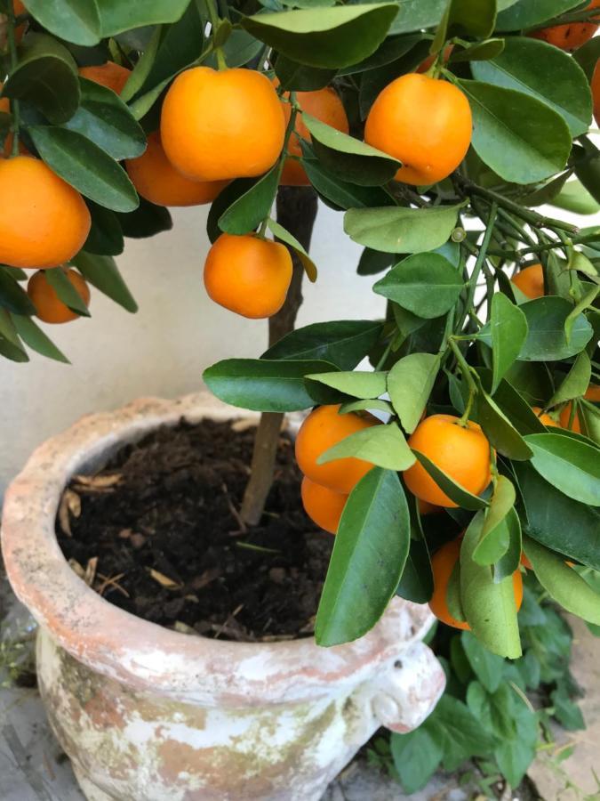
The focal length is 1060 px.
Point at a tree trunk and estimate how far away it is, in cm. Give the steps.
Pixel: (278, 327)
Edges: (254, 525), (302, 186)
Size in the image = √((302 - 254)² + (525 - 186)²) = 342 px
Real size ≈ 19.8 cm
Distance from the camera = focal length × real size / size in the image = 1060 × 19.8 / 342 = 61.4 cm
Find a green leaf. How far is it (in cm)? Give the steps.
Pixel: (364, 558)
Edges: (338, 643), (391, 471)
Size in the image = √((391 - 338)² + (643 - 471)²) = 180 px
Real size ≈ 6.6 cm
Distance from the camera = focal length × real size / size in the image = 1060 × 6.6 / 180 = 38.9 cm
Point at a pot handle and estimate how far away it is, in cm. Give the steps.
Pixel: (408, 690)
Edges: (386, 727), (430, 650)
Size in the image = √((430 - 386)² + (727 - 650)²) = 89 px
Real size ≈ 5.0 cm
Distance from the camera = focal length × real size / size in the image = 1060 × 5.0 / 89 = 59.6 cm
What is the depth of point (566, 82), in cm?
40.1
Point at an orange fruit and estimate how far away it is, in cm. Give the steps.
Pixel: (222, 124)
Edges: (161, 120), (284, 128)
Size in the image = √((284 - 161)² + (128 - 120)²) = 123 px
Real size ≈ 4.4 cm
Distance from the camera = focal length × real size / size in the image = 1060 × 4.4 / 123 = 37.9 cm
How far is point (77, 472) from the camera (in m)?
0.698
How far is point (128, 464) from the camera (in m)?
0.723
